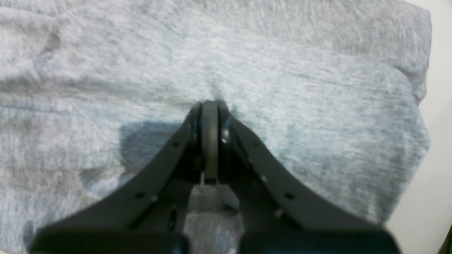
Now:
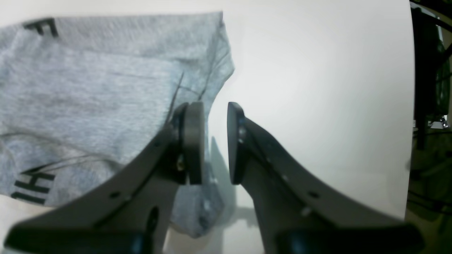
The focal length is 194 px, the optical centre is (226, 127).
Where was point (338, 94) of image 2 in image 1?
[440, 149]
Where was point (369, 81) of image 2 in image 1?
out of view
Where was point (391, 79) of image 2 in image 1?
out of view
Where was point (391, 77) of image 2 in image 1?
out of view
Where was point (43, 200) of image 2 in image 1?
out of view
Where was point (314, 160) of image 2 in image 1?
hidden
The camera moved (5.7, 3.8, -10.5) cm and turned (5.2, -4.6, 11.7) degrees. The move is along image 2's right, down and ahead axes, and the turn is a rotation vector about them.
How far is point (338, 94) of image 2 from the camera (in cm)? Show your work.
Match in image 1: (440, 149)
Lens distortion: too large to triangulate
Estimated depth ≈ 25.8 cm
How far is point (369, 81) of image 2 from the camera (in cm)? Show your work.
Match in image 1: out of view, so can't triangulate
Estimated depth ≈ 26.5 cm
